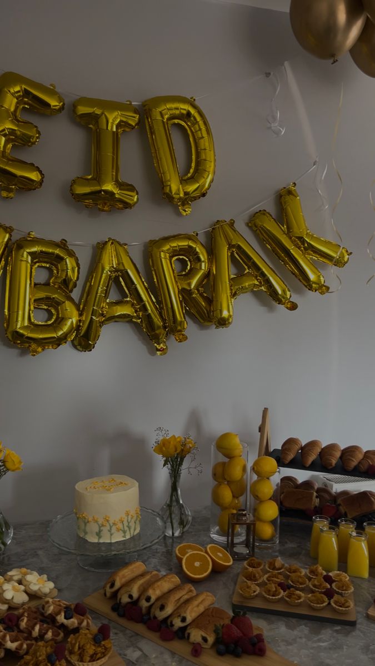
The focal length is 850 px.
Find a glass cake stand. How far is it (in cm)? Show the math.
Position in the image: (105, 550)
Edge pixels: (53, 543), (163, 535)
Span in the image = √((163 - 53)² + (543 - 535)²) = 110 px
Real span ≈ 28.8 cm
Depth = focal length · real span / span in the image = 850 · 28.8 / 110 = 222.5 cm
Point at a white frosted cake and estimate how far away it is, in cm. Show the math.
Position in the image: (107, 508)
Edge pixels: (91, 540), (123, 475)
Span in the image = √((123 - 91)² + (540 - 475)²) = 72 px
Real span ≈ 18.7 cm
Depth = focal length · real span / span in the image = 850 · 18.7 / 72 = 220.8 cm
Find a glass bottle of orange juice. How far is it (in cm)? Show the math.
Position in the image: (328, 548)
Edge pixels: (328, 525), (328, 570)
Span in the image = 570 - 525 = 45 px
Real span ≈ 12.0 cm
Depth = focal length · real span / span in the image = 850 · 12.0 / 45 = 226.7 cm
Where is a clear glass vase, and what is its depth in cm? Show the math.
Position in the image: (175, 510)
Edge pixels: (172, 473), (176, 536)
Span in the image = √((176 - 172)² + (536 - 473)²) = 63 px
Real span ≈ 17.8 cm
Depth = focal length · real span / span in the image = 850 · 17.8 / 63 = 240.2 cm
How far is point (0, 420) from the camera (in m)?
2.40
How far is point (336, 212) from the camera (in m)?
2.80
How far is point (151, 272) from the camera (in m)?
2.53
